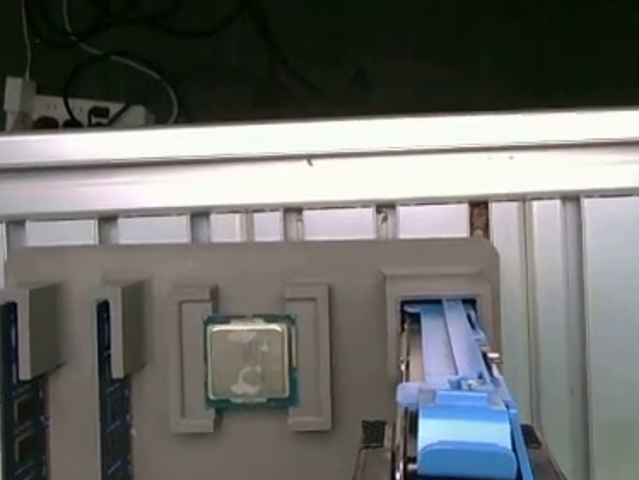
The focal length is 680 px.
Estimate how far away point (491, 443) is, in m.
0.126
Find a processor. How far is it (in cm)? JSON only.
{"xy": [250, 361], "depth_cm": 27.3}
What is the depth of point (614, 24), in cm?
112.6
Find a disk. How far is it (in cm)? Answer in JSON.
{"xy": [467, 455], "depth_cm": 12.4}
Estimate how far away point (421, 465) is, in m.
0.125
